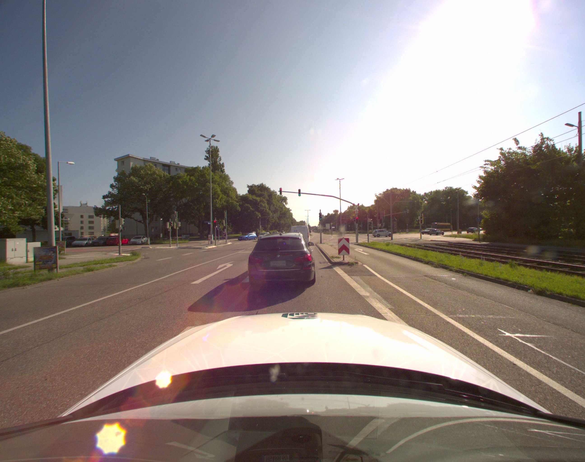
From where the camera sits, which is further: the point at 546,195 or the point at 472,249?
the point at 546,195

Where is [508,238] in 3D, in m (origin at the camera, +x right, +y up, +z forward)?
(23.37, -0.94, 24.11)

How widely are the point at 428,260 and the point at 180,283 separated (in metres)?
10.2

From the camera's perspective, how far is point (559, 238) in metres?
20.2

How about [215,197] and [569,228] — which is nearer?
[569,228]

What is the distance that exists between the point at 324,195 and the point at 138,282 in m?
22.3

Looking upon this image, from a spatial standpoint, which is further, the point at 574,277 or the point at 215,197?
the point at 215,197

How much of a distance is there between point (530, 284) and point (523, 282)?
0.64 feet

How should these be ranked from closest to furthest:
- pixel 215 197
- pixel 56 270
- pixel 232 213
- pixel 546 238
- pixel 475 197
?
1. pixel 56 270
2. pixel 546 238
3. pixel 475 197
4. pixel 215 197
5. pixel 232 213

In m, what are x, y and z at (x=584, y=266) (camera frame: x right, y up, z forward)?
(11.38, -1.44, 8.64)

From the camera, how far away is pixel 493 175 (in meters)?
25.8

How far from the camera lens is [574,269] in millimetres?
8849

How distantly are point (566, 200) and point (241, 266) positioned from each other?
28.0 metres

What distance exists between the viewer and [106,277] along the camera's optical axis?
8.41 m

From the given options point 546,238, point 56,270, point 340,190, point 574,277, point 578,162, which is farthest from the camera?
point 340,190

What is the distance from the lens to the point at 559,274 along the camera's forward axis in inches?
268

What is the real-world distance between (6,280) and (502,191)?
37449 mm

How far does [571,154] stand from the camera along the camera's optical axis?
19699mm

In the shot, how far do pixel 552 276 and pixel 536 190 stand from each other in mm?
21552

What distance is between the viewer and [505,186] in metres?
23.4

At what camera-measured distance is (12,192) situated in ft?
62.9

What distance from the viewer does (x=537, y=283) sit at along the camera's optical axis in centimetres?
549

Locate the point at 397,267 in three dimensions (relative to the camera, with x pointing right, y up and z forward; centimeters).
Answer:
(399, -149, 867)
